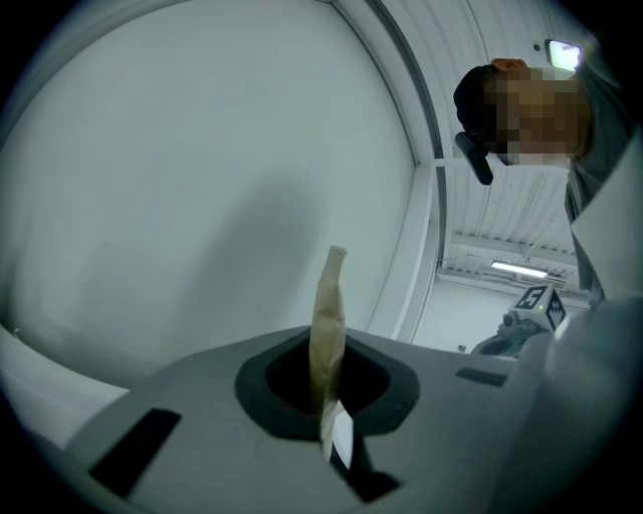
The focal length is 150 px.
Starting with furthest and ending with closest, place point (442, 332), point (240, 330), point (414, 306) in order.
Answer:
1. point (442, 332)
2. point (414, 306)
3. point (240, 330)

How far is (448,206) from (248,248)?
229.3cm

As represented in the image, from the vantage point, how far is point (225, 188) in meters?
0.25

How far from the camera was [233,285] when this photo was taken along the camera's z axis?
0.972 feet

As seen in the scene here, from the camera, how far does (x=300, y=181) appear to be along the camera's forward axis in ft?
1.24

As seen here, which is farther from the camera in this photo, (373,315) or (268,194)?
(373,315)

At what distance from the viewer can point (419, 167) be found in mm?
1171

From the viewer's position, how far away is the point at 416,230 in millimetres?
978

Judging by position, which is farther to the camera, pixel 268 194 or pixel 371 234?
pixel 371 234

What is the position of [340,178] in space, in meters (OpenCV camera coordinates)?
(0.064, -0.267, 0.488)

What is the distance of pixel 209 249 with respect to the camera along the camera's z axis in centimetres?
25.0

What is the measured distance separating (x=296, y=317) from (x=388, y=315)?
2.156 feet

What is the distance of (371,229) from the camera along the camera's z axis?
70.3cm

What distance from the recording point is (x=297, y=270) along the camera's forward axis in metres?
0.42

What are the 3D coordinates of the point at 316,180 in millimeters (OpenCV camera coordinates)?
(-13, -220, 417)

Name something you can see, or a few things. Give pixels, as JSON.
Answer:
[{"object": "packet", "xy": [328, 301]}]

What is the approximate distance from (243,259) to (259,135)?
27.9cm

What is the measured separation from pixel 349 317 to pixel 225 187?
2.282 feet
